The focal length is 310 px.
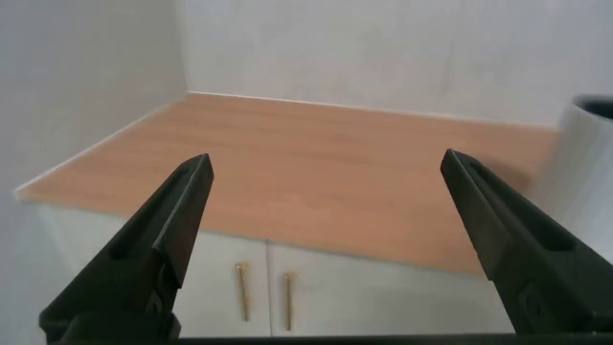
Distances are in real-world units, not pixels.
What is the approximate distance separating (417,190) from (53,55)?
0.740 meters

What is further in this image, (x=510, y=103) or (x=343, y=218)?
(x=510, y=103)

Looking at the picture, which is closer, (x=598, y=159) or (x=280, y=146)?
(x=598, y=159)

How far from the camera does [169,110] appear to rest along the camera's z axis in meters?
0.891

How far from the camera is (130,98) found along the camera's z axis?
0.786 m

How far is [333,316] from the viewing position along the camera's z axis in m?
0.573

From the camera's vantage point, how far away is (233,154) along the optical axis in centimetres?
67.2

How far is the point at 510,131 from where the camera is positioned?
0.854 meters

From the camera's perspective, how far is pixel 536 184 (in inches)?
17.81

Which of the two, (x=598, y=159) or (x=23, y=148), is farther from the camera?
(x=23, y=148)

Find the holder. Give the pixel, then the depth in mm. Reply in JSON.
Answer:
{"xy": [589, 134], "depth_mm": 375}

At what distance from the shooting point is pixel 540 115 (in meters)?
0.893

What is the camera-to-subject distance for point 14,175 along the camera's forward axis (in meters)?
0.544

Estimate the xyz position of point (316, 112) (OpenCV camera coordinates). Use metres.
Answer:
(0.030, -0.194, 0.922)

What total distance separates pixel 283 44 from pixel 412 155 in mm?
511

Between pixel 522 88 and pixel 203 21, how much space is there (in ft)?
3.108

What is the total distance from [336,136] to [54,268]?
2.236ft

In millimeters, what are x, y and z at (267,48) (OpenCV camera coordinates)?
(-117, -390, 929)
